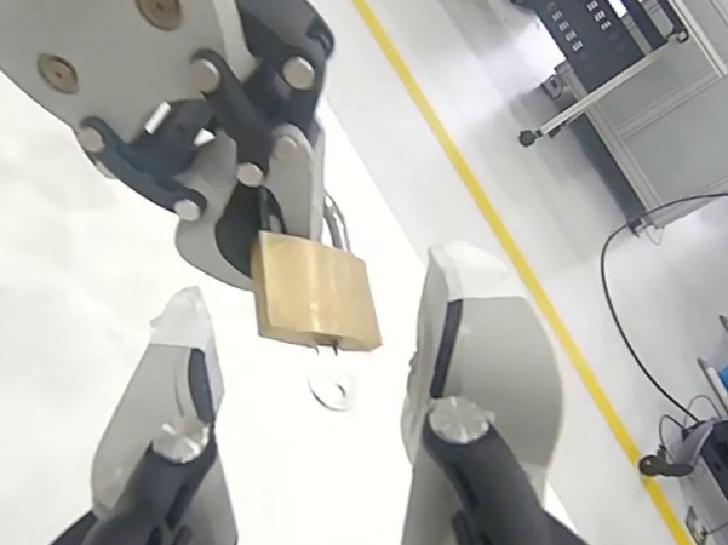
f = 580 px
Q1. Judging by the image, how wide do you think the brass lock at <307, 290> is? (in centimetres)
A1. 3.8cm

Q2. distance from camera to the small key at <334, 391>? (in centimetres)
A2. 38.2cm

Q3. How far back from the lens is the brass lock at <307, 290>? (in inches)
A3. 6.4in

